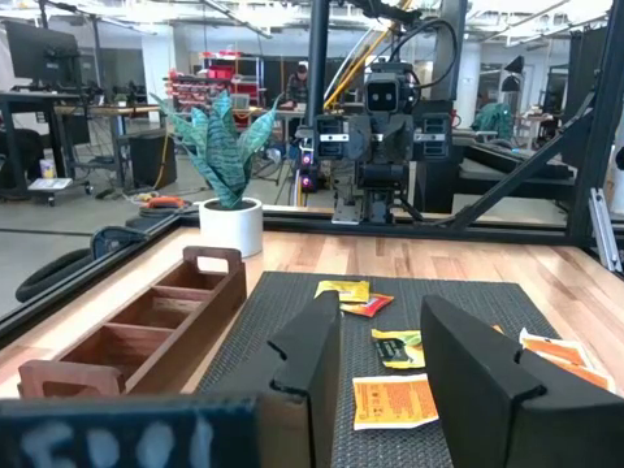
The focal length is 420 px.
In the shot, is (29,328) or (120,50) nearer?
(29,328)

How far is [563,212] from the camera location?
70.9 centimetres

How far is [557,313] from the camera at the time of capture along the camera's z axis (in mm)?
428

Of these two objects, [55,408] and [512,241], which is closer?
[55,408]

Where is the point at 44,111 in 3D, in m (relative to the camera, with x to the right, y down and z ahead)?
(-2.100, -0.971, 3.504)

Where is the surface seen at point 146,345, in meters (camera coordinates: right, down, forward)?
(-0.134, 0.091, 0.353)

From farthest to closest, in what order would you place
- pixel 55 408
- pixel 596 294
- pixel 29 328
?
1. pixel 596 294
2. pixel 29 328
3. pixel 55 408

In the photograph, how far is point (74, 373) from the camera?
11.45 inches

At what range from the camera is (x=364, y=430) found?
28.4cm

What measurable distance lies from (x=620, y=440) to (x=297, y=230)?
2.064 ft

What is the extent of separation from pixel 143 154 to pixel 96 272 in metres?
3.248

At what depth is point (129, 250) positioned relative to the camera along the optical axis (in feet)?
1.898

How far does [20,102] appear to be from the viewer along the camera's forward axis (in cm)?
333.8

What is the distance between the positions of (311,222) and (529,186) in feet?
1.322

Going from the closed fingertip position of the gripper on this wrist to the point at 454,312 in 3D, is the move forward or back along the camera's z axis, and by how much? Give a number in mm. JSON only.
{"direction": "back", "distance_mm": 18}

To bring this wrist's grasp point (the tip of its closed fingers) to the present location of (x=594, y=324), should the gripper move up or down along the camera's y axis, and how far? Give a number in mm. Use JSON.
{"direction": "down", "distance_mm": 75}

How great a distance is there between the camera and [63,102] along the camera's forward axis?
11.781 ft

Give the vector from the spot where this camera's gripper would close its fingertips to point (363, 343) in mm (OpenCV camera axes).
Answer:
(28, 80, 273)

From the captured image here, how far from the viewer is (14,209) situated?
119.02 inches

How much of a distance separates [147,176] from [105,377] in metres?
3.512

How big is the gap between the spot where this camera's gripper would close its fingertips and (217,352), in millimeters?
291

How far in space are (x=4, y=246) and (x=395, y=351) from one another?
9.159 feet

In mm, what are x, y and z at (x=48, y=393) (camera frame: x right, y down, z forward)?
(-181, 110, 303)

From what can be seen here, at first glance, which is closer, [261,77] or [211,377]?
[211,377]

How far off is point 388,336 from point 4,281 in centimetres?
235.5

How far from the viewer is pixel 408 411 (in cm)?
29.5

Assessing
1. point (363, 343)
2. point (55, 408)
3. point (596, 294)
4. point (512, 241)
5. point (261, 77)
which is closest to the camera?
point (55, 408)
